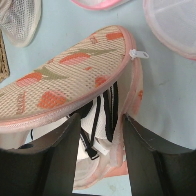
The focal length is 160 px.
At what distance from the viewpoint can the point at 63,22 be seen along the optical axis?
1.055 ft

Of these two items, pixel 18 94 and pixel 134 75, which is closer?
pixel 18 94

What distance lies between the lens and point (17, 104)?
12.8 cm

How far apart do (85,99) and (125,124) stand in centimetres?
3.8

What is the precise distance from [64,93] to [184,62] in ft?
0.502

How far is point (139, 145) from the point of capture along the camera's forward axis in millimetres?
81

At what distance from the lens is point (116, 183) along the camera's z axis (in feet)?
0.905

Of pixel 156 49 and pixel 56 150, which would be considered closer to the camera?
pixel 56 150

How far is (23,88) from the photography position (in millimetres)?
141

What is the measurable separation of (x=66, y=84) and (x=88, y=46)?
62 mm

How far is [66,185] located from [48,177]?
3.6cm

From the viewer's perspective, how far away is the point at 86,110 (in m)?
0.231

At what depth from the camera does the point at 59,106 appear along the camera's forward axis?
12.0cm

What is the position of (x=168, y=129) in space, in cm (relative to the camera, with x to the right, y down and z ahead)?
(9.5, 4.2, 21.2)

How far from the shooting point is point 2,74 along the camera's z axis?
47.4cm

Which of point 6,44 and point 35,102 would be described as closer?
point 35,102

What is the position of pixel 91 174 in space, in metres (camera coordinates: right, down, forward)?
(-0.010, 0.126, 0.263)
